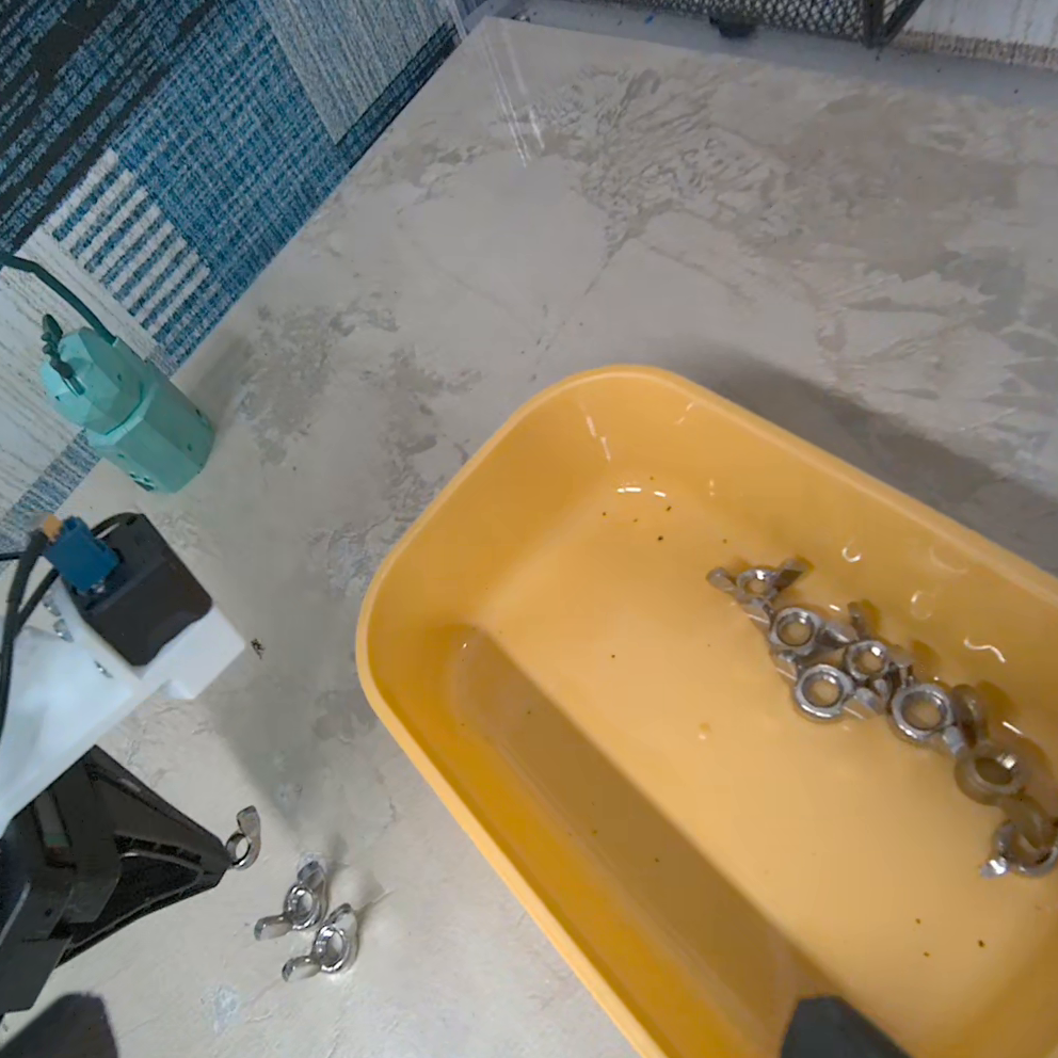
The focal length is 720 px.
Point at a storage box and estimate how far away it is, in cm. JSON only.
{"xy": [389, 685], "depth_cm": 29.1}
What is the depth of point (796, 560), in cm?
28.4
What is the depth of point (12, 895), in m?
0.198
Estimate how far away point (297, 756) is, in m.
0.369
